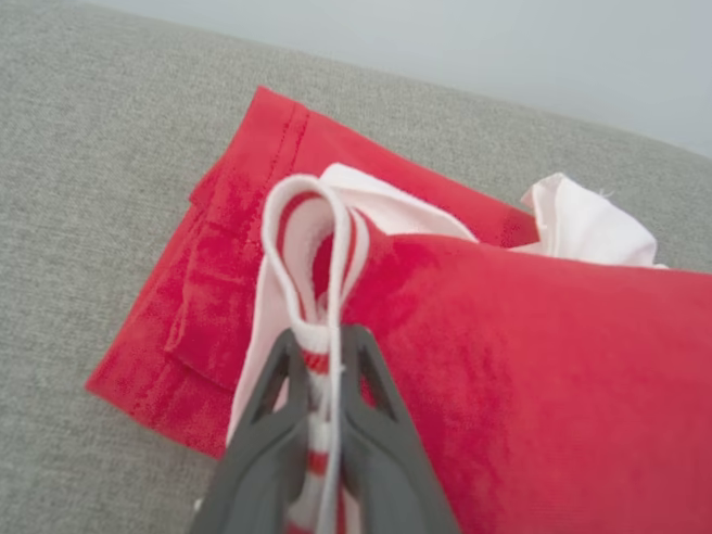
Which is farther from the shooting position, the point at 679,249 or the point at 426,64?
the point at 426,64

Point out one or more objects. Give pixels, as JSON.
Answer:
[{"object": "garment", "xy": [641, 399]}]

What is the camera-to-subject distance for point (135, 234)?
0.14 metres

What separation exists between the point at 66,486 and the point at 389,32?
0.31m

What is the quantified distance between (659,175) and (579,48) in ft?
0.42

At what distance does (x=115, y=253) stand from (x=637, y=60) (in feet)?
1.16

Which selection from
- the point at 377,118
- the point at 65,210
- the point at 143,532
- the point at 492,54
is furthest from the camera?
the point at 492,54

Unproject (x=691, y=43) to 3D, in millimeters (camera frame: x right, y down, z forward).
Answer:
(208, -138, 357)

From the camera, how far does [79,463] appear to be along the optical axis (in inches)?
4.12

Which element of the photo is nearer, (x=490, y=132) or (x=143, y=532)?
(x=143, y=532)

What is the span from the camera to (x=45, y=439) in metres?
0.10

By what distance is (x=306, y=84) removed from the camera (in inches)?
8.59

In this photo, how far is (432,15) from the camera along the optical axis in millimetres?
332

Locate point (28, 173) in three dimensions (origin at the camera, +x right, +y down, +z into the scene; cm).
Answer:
(-9.1, -2.6, 14.1)

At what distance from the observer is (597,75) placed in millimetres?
364

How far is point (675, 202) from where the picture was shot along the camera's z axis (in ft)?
0.83

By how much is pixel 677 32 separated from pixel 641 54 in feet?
0.07

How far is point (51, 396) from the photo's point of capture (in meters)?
0.11
